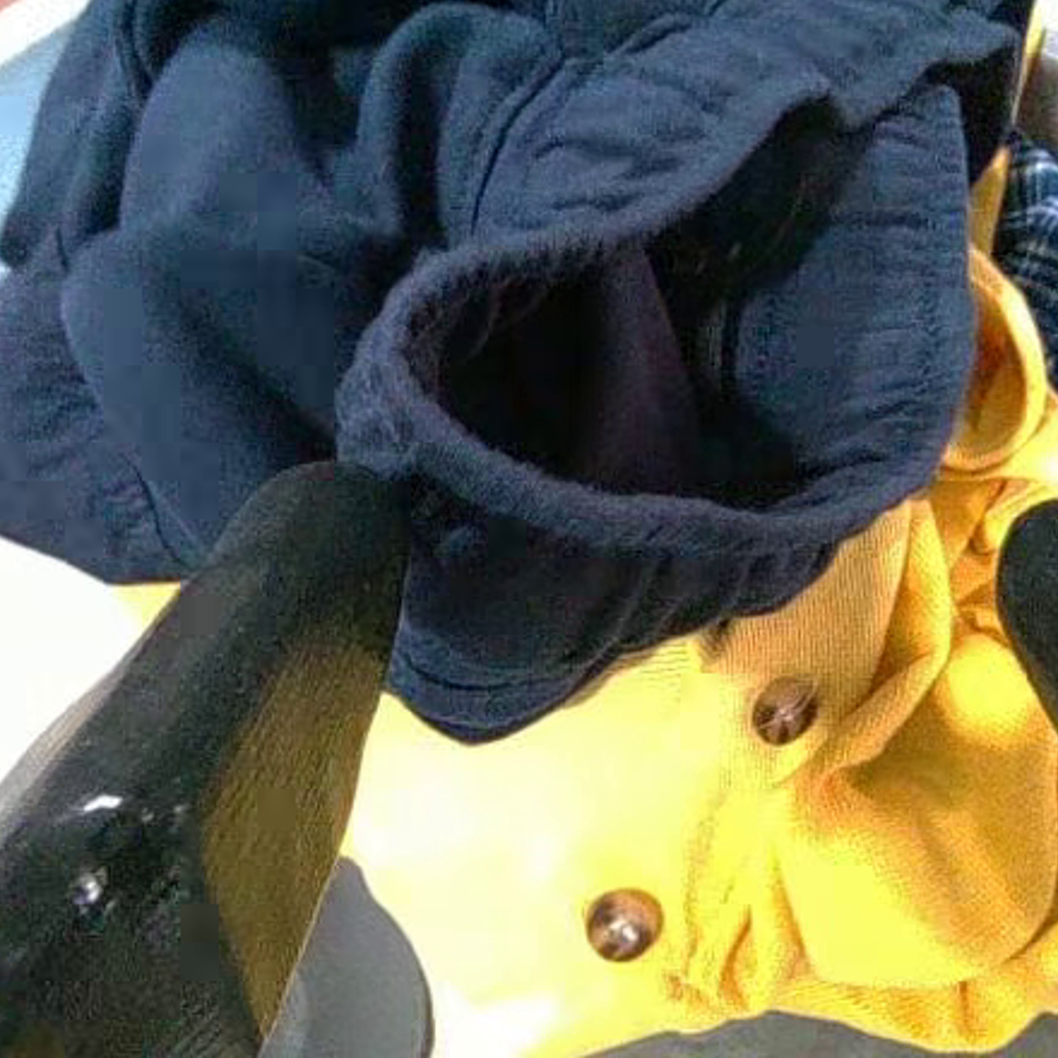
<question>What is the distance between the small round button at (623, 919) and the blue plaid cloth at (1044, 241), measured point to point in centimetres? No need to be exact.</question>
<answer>24 cm</answer>
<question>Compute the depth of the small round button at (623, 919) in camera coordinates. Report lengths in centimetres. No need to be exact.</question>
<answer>16 cm</answer>
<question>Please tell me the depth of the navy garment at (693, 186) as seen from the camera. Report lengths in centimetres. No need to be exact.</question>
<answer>14 cm</answer>
